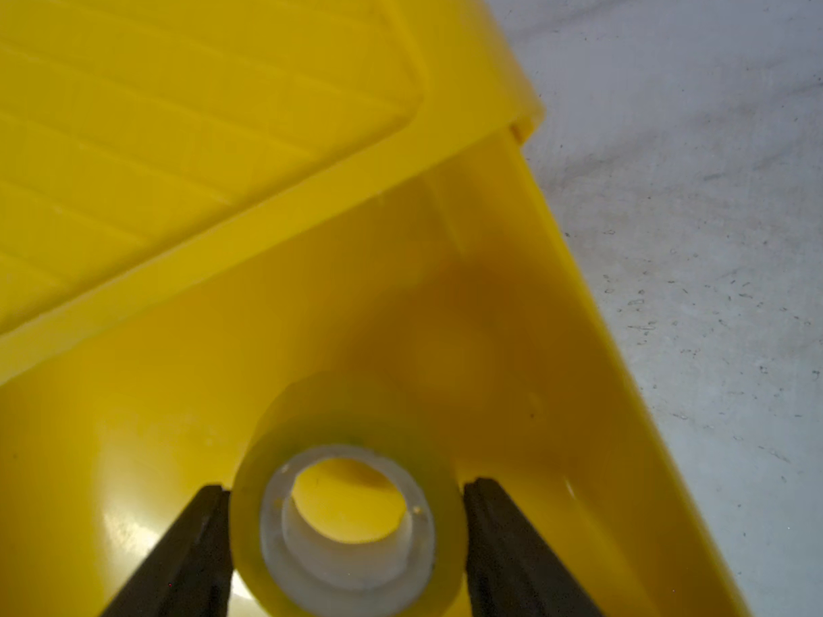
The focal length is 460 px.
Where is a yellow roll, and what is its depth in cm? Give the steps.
Position in the image: (359, 593)
Opposite edges: (230, 509), (462, 509)
Size in pixels = 462 − 230 = 232 px
Physical size ≈ 4.4 cm
Distance = focal length × physical size / size in pixels = 460 × 4.4 / 232 = 8.7 cm
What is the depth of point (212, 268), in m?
0.064
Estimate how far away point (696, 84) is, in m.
0.276
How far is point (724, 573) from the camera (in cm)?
6.4
